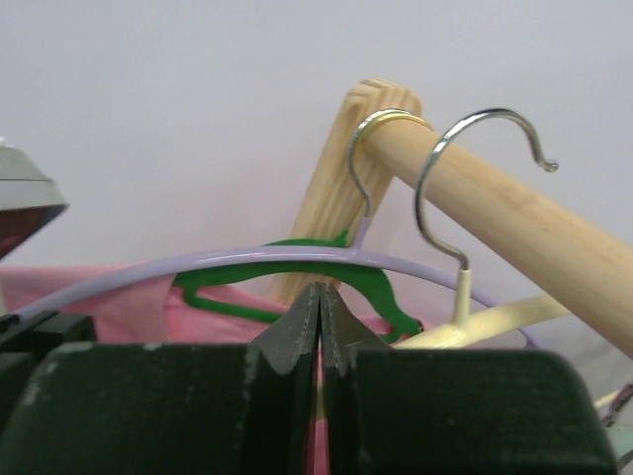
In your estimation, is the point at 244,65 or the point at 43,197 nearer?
the point at 43,197

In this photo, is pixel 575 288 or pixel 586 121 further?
pixel 586 121

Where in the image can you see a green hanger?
[297, 261]

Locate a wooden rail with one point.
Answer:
(495,207)

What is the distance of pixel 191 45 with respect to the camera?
1.041ft

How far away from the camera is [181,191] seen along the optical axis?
0.349 metres

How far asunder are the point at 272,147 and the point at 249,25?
96mm

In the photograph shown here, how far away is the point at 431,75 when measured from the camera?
0.317 m

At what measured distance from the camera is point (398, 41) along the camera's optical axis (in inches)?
12.23

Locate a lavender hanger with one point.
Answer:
(247, 259)

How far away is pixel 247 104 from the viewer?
1.089 feet

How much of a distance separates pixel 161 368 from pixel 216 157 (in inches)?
12.69

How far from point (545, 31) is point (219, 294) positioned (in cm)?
31.7

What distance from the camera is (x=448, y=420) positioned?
3.6 cm

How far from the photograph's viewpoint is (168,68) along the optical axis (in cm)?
32.3

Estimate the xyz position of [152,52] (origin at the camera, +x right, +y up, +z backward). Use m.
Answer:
(-0.128, 0.143, -0.316)

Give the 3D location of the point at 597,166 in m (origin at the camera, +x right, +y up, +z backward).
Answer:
(0.251, 0.057, -0.339)

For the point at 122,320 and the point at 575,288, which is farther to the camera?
the point at 122,320

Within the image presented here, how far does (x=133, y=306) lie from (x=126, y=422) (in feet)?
0.781

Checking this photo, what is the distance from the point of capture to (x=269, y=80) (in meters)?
0.325
